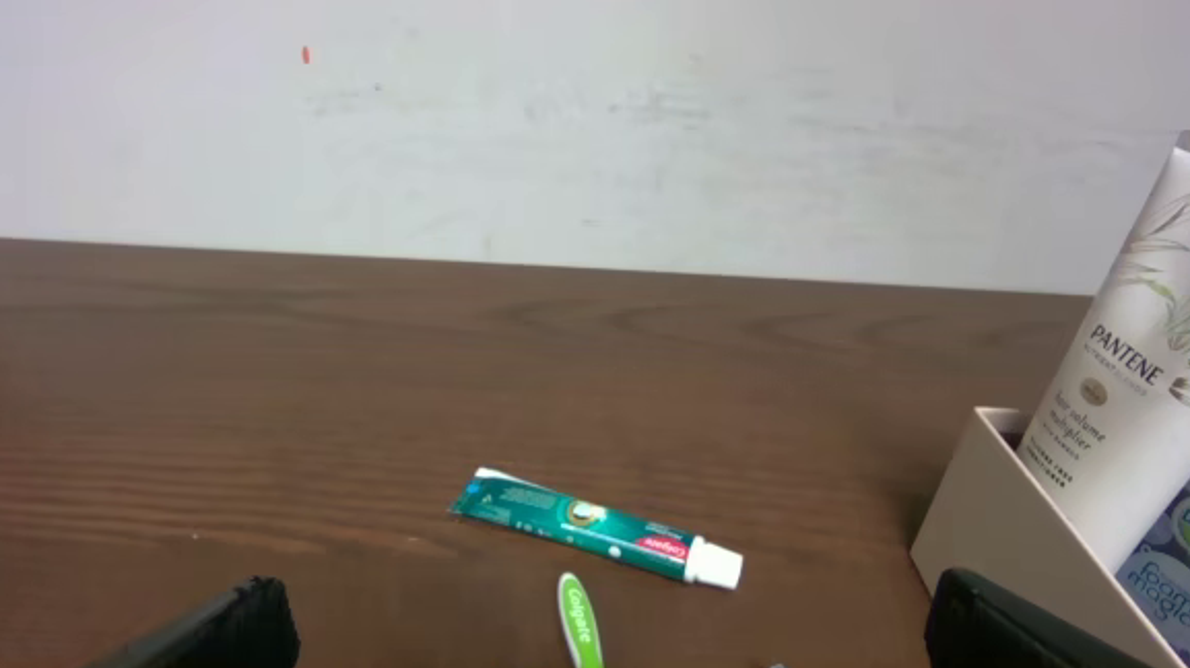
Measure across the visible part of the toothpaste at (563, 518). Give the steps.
Physical size ≈ 14.0 cm
Opposite edges: (467, 489), (740, 571)
Apparent size = √((740 - 467)² + (571 - 489)²) = 285 px
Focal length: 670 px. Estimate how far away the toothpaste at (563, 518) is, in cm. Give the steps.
Distance from the camera = focal length × physical size / apparent size = 670 × 14.0 / 285 = 32.9 cm
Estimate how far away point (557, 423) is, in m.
0.413
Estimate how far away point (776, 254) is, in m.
0.618
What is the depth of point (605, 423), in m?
0.417
